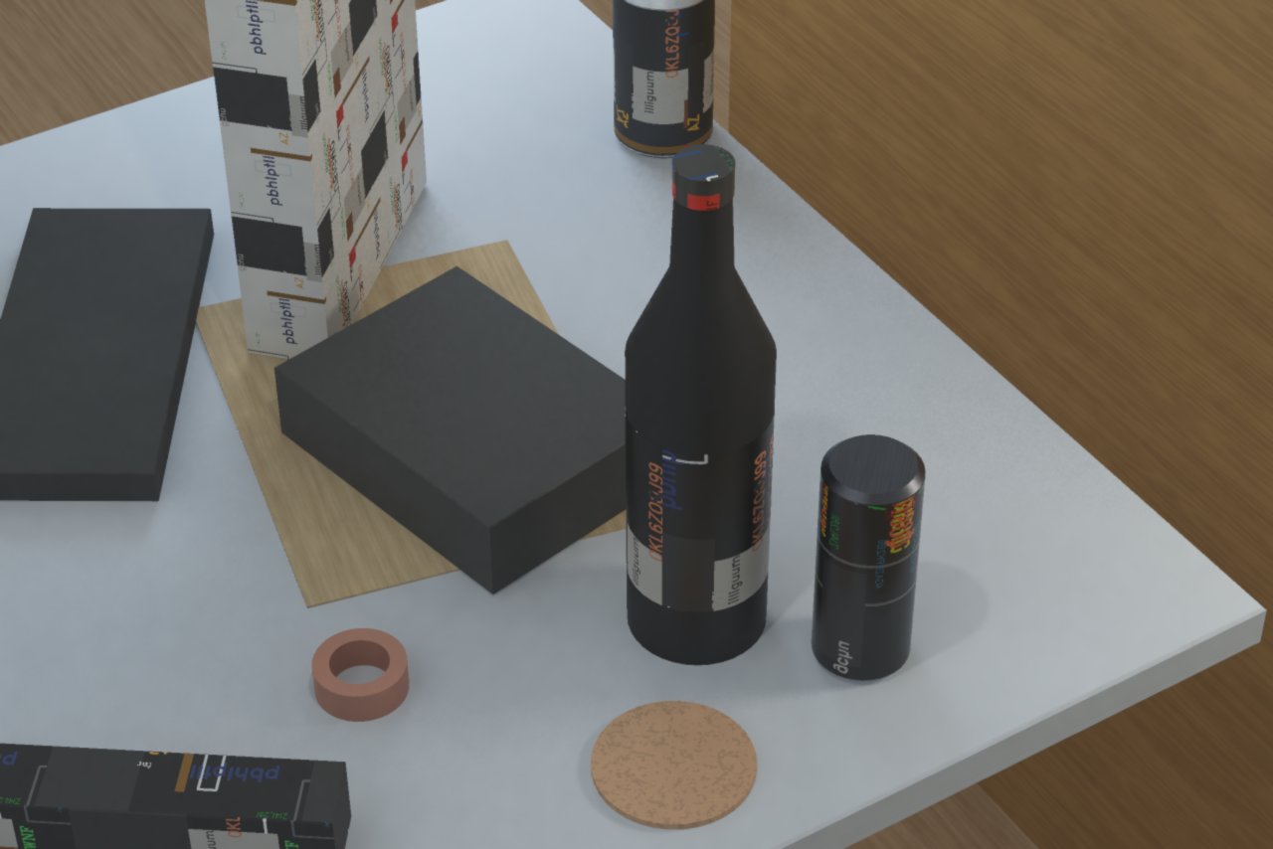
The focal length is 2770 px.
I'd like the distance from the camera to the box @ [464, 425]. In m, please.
Roughly 1.55 m.
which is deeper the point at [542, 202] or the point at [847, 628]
The point at [542, 202].
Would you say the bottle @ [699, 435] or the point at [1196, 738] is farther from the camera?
The point at [1196, 738].
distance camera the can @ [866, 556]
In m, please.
Roughly 1.40 m.
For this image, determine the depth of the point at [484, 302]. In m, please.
Roughly 1.63 m.
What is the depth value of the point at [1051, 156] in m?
Roughly 1.84 m.
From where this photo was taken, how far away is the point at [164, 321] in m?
Roughly 1.67 m.
